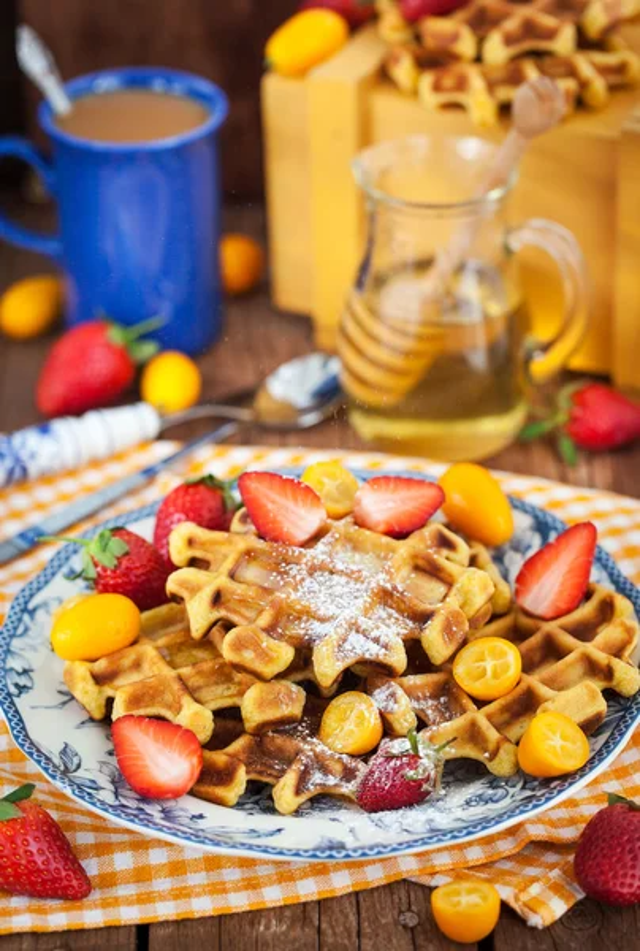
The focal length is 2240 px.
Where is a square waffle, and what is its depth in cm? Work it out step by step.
Location: (328, 598)
Edges: (167, 588), (490, 601)
Size in pixels = √((490 − 167)² + (601 − 588)²) = 323 px
True size ≈ 10.0 cm
Depth = focal length × true size ÷ size in pixels = 2240 × 10.0 ÷ 323 = 69.3 cm
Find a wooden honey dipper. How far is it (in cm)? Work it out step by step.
Location: (419, 339)
Edges: (358, 397), (555, 83)
Size in pixels = √((555 − 358)² + (397 − 83)²) = 371 px
True size ≈ 14.1 cm
Depth = focal length × true size ÷ size in pixels = 2240 × 14.1 ÷ 371 = 85.1 cm
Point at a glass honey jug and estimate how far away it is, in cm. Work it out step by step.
Location: (460, 324)
Edges: (444, 137), (450, 460)
Size in pixels = √((450 − 444)² + (460 − 137)²) = 323 px
True size ≈ 12.4 cm
Depth = focal length × true size ÷ size in pixels = 2240 × 12.4 ÷ 323 = 86.0 cm
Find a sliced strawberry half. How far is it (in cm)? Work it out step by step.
Location: (558, 574)
Edges: (529, 612), (593, 525)
Size in pixels = √((593 − 529)² + (612 − 525)²) = 108 px
True size ≈ 3.4 cm
Depth = focal length × true size ÷ size in pixels = 2240 × 3.4 ÷ 108 = 70.5 cm
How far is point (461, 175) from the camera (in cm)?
87.4
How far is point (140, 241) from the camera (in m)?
0.934
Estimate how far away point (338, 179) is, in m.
0.931
